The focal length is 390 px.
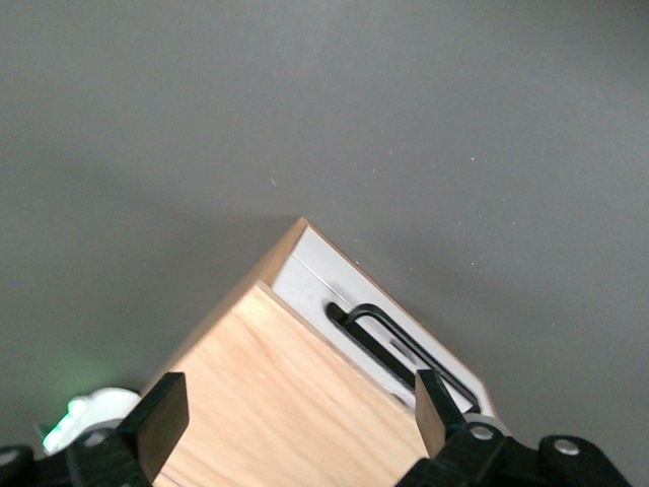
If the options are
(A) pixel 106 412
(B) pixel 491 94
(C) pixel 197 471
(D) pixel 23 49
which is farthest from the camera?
(A) pixel 106 412

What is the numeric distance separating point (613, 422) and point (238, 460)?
20.68 inches

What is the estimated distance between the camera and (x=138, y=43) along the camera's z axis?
1.481 ft

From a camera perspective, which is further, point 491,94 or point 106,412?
point 106,412

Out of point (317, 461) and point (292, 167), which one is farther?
point (292, 167)

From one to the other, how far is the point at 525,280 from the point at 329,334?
0.30 m

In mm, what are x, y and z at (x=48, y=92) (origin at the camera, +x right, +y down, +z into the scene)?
(-346, -192, 482)

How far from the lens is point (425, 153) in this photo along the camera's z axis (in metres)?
0.46

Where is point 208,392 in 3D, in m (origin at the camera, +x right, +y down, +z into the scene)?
(-0.104, 0.125, 0.340)

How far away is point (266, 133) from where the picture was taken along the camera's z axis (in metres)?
0.47

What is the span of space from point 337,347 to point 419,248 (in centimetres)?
22.4

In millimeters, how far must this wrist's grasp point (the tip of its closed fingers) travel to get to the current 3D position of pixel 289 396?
180

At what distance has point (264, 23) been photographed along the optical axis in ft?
1.41

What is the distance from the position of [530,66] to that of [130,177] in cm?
49.4

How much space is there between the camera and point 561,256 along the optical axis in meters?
0.48

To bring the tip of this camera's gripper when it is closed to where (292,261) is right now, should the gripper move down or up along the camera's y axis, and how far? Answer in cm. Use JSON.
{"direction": "up", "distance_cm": 4.9}

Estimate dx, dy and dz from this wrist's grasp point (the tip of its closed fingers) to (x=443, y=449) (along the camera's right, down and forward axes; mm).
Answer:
(40, -11, -66)

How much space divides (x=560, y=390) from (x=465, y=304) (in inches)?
7.50

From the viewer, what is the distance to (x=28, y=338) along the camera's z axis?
618 mm

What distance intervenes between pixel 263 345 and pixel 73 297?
42.2 centimetres

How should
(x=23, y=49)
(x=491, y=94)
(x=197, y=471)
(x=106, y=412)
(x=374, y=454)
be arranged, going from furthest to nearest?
(x=106, y=412)
(x=23, y=49)
(x=491, y=94)
(x=197, y=471)
(x=374, y=454)

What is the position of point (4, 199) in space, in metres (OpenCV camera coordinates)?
(-0.446, -0.067, 0.538)

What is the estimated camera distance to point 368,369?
1.099ft

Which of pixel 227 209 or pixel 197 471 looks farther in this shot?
pixel 227 209

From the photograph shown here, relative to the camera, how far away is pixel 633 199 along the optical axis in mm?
452

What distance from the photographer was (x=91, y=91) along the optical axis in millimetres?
476

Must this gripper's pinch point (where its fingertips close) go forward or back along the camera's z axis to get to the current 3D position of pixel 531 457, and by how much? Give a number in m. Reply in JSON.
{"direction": "back", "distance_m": 0.063}
